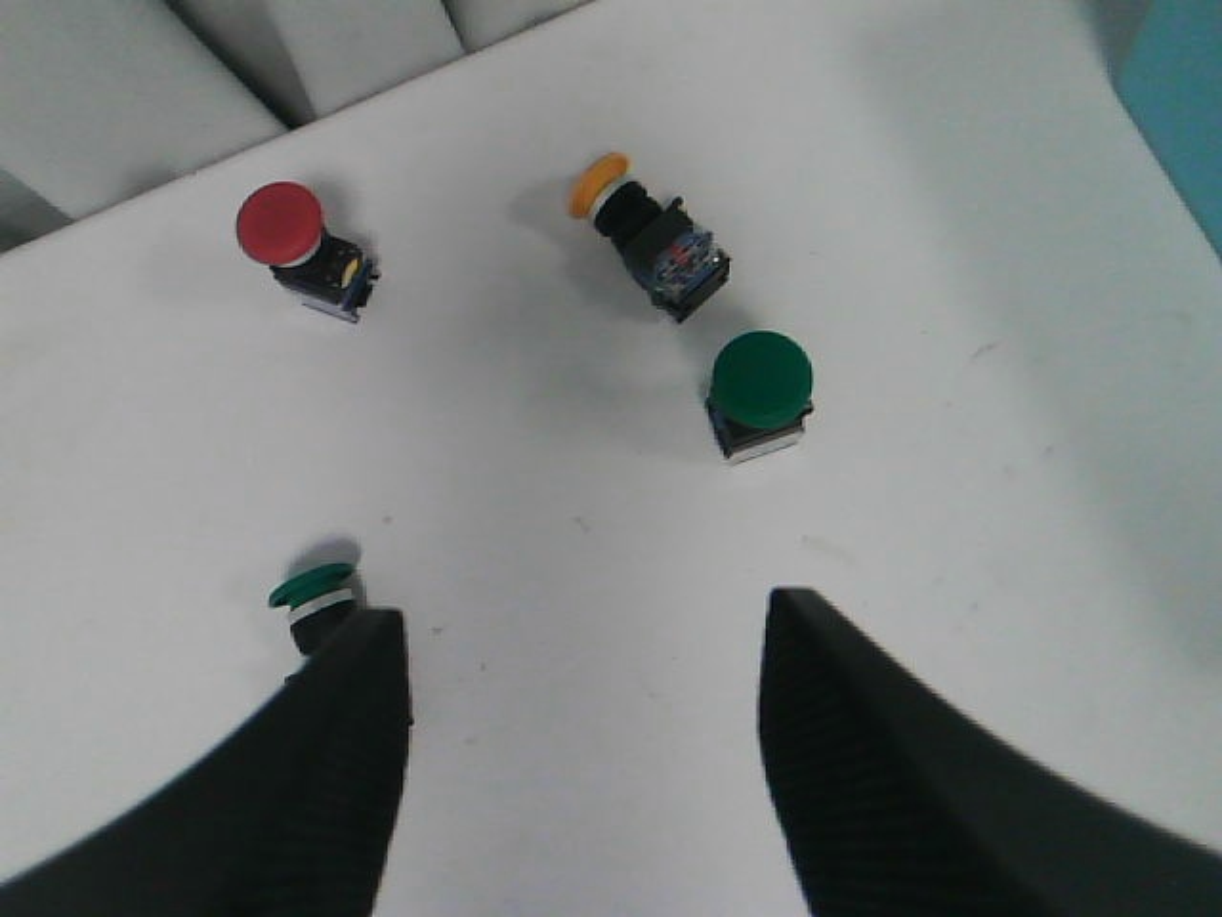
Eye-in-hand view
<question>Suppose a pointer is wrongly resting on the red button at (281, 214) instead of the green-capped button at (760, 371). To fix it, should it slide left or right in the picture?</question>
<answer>right</answer>
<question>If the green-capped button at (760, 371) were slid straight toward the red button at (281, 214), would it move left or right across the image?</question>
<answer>left</answer>
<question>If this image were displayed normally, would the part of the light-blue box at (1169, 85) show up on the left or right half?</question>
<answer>right</answer>
